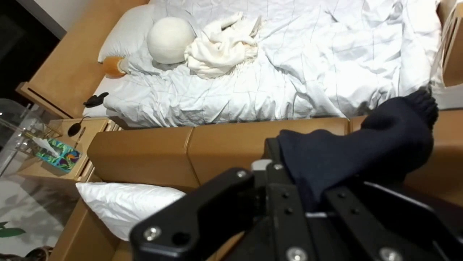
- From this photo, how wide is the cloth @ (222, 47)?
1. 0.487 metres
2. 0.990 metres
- 1
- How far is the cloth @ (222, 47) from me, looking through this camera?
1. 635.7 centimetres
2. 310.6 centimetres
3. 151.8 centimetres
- 3
